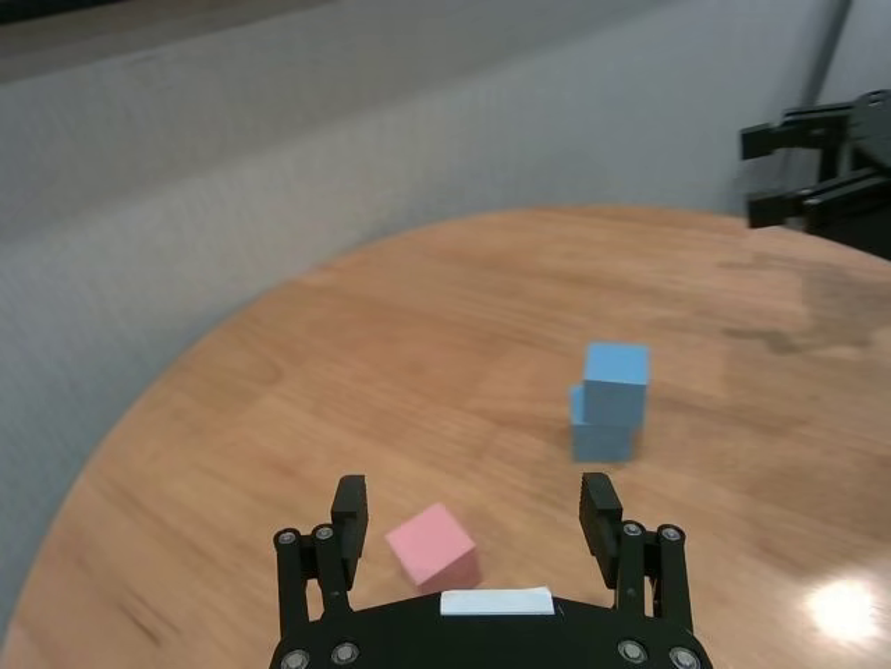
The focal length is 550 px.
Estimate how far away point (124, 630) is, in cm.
26.2
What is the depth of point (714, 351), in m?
0.351
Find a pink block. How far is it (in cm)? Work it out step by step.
Pixel: (435, 549)
Opposite edges: (408, 573), (468, 537)
Apparent span = √((468 - 408)² + (573 - 537)²) = 70 px
Actual span ≈ 3.0 cm
Distance from the camera = focal length · actual span / apparent span = 550 · 3.0 / 70 = 23.6 cm
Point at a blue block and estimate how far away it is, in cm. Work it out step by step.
Pixel: (617, 368)
Opposite edges: (612, 426), (618, 342)
Apparent span = √((618 - 612)² + (426 - 342)²) = 84 px
Actual span ≈ 4.2 cm
Distance from the camera = focal length · actual span / apparent span = 550 · 4.2 / 84 = 27.5 cm
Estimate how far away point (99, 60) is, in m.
0.363
